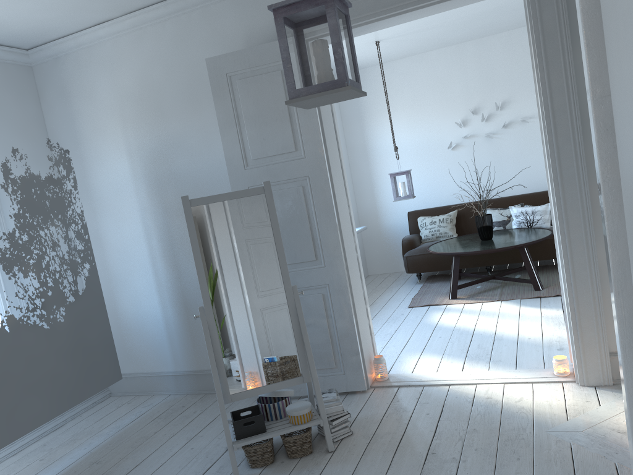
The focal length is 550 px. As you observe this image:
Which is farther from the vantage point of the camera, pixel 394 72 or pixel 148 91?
pixel 394 72

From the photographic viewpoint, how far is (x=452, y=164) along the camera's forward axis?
714cm

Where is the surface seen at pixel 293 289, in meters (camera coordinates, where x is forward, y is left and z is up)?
(3.05, 0.13, -0.23)

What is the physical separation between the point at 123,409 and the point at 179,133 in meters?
2.13

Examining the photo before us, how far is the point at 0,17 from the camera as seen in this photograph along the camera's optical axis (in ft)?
11.4

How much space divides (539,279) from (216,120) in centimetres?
350

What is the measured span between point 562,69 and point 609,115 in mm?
2730

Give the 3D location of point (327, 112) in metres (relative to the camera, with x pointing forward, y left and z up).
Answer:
(3.64, -0.08, 0.89)

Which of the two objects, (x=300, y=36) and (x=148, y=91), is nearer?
(x=300, y=36)

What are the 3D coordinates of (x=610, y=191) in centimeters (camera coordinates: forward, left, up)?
(57, -30, 6)

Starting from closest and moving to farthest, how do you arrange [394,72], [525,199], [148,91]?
[148,91], [525,199], [394,72]

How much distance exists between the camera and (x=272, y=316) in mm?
3027

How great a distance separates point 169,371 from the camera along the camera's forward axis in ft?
14.3

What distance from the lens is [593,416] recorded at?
9.28 feet

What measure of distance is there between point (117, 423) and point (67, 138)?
2217 mm

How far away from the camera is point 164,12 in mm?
3729

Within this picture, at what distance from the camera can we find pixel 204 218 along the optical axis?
2956 millimetres

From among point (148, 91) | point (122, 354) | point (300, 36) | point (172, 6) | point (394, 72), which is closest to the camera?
point (300, 36)

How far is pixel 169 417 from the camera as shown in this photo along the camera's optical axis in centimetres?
388

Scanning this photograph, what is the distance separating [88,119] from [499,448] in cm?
363

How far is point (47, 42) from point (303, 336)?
300cm

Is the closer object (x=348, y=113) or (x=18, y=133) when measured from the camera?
(x=18, y=133)

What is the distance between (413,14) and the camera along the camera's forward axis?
3.27m
